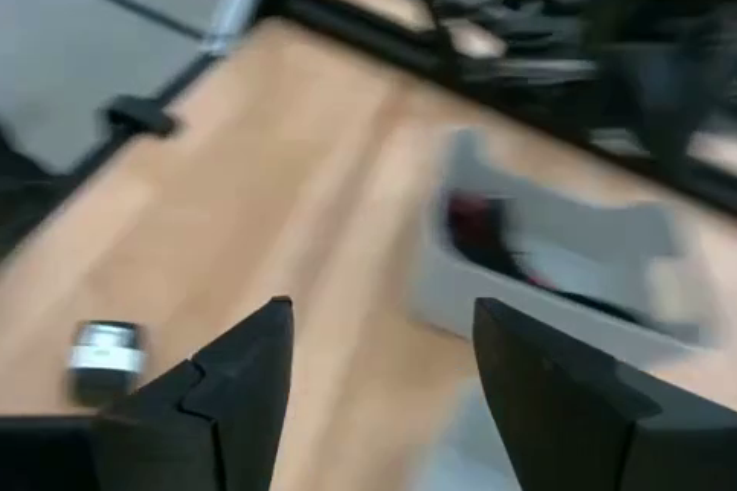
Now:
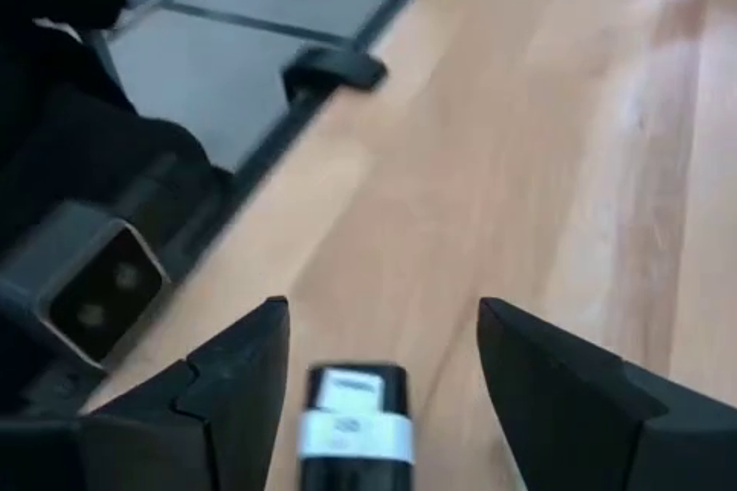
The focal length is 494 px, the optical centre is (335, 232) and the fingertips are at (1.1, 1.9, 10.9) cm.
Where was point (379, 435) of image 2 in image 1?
[120, 358]
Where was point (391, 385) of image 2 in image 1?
[134, 334]
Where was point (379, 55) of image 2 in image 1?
[175, 113]
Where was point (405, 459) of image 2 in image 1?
[134, 371]
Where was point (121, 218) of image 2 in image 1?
out of view
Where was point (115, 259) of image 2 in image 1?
out of view
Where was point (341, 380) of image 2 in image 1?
[103, 330]
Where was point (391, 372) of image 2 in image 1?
[133, 327]
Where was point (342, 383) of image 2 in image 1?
[103, 331]
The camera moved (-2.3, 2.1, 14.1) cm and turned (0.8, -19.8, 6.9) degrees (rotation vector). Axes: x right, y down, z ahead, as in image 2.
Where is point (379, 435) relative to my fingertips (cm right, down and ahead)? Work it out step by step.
Match in image 1: (120, 358)
Lens distortion: small
Without the rotation = (120, 358) rotated by (-0.8, 19.8, -6.9) degrees = (317, 369)
Parallax in y = 369 - 435 = -66 px
Pixels from centre = 369 - 232 = 137 px
Depth = (focal length * move down - pixels from centre * move ahead) / parallax = (494 * 2.1 - 137 * 14.1) / (-66) = (1037.4 - 1931.7) / (-66) = -894.3 / (-66) = 13.5 cm
Right of the camera = (x - centre x) * depth / focal length = (379 - 335) * 13.5 / 494 = 1.2 cm
Down from the camera = (y - centre y) * depth / focal length = (435 - 232) * 13.5 / 494 = 5.5 cm
Offset = (right, down, depth) - fingertips = (1.2, 5.5, 13.5) - (1.1, 1.9, 10.9) = (0.1, 3.6, 2.6) cm
Would the fingertips close on that exact spot? no
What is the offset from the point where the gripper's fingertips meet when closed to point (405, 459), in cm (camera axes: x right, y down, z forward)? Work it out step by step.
Match in image 1: (134, 371)
Lens distortion: small
Without the rotation = (134, 371) rotated by (-0.8, 19.8, -6.9) degrees = (331, 381)
Parallax in y = 381 - 459 = -78 px
Pixels from centre = 381 - 232 = 149 px
Depth = (focal length * move down - pixels from centre * move ahead) / parallax = (494 * 2.1 - 149 * 14.1) / (-78) = (1037.4 - 2100.9) / (-78) = -1063.5 / (-78) = 13.6 cm
Right of the camera = (x - centre x) * depth / focal length = (405 - 335) * 13.6 / 494 = 1.9 cm
Down from the camera = (y - centre y) * depth / focal length = (459 - 232) * 13.6 / 494 = 6.2 cm
Offset = (right, down, depth) - fingertips = (1.9, 6.2, 13.6) - (1.1, 1.9, 10.9) = (0.8, 4.3, 2.7) cm
Would the fingertips close on that exact spot? no
